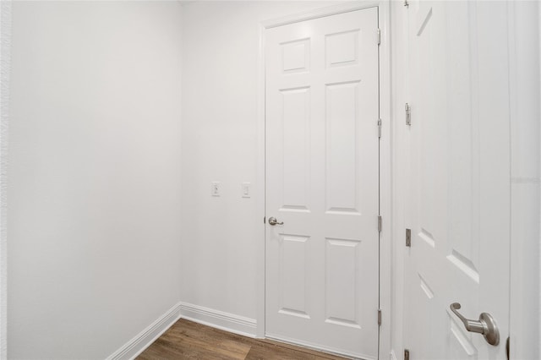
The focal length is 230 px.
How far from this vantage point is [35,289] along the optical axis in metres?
1.11

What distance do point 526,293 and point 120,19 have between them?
7.38ft

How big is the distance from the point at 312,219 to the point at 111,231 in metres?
1.35

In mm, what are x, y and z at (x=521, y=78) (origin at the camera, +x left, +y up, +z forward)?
(-503, 204, 460)

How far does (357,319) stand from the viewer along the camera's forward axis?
1.59 metres

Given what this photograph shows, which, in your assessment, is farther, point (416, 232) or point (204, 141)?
point (204, 141)

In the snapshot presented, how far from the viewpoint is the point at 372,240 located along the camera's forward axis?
156cm

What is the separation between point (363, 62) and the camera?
1.58 metres

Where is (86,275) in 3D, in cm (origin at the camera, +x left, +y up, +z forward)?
(107, -55, 133)

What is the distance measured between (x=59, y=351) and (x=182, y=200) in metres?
1.17

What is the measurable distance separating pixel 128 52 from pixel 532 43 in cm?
197

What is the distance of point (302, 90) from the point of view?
1722 millimetres

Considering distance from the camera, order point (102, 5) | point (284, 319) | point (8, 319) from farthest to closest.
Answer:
point (284, 319) → point (102, 5) → point (8, 319)

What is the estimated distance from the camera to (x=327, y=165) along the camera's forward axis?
65.5 inches

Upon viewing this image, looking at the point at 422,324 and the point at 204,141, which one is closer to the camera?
the point at 422,324

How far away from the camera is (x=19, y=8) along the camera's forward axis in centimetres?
104

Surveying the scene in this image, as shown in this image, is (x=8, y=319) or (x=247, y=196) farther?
(x=247, y=196)

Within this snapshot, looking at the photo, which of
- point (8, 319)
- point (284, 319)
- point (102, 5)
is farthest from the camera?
point (284, 319)

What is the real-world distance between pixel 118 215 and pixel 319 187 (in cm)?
138

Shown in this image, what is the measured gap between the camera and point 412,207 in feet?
3.84

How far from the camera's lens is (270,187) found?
1.80m

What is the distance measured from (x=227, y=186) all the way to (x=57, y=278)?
45.1 inches

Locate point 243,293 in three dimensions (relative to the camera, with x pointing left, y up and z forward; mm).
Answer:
(223, -924, 1870)
